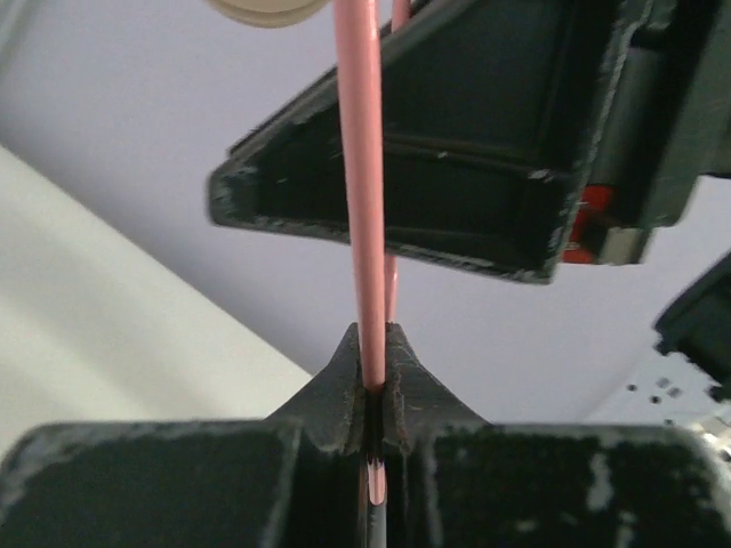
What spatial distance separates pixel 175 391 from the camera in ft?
1.621

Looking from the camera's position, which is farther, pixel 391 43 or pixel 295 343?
pixel 295 343

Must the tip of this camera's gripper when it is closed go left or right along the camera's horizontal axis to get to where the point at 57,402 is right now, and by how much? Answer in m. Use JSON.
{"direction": "left", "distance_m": 0.251}

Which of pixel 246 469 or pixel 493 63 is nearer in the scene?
pixel 246 469

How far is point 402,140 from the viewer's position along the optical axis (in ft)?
0.344

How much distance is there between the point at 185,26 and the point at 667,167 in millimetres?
671

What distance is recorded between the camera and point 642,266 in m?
0.671

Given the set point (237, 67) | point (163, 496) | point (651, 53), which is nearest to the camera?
point (163, 496)

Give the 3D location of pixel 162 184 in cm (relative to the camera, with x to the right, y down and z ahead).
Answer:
(-27.9, -12.4, 68.4)

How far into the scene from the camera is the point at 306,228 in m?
0.117

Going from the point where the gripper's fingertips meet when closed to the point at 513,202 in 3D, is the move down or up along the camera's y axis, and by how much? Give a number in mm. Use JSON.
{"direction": "up", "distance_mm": 35}

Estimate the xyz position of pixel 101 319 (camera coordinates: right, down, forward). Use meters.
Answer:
(-0.269, 0.046, 0.506)

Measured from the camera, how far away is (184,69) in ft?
2.106

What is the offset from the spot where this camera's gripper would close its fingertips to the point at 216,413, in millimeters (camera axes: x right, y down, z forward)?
(-156, 126, 358)

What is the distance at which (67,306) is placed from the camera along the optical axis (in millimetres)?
490

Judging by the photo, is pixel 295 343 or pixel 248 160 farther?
pixel 295 343

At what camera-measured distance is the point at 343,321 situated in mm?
724

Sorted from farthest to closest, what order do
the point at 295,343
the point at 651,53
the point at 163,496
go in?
1. the point at 295,343
2. the point at 651,53
3. the point at 163,496

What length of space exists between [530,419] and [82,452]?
2.612ft

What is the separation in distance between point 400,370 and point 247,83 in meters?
0.623

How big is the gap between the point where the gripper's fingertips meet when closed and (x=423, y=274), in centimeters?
55.0

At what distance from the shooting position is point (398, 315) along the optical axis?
713 millimetres

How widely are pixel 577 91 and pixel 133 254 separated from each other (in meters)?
0.639

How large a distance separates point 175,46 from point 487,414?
0.679 metres

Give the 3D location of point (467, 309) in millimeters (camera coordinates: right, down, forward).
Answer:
(148, 52, 705)

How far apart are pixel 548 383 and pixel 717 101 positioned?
699 mm

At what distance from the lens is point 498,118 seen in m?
0.104
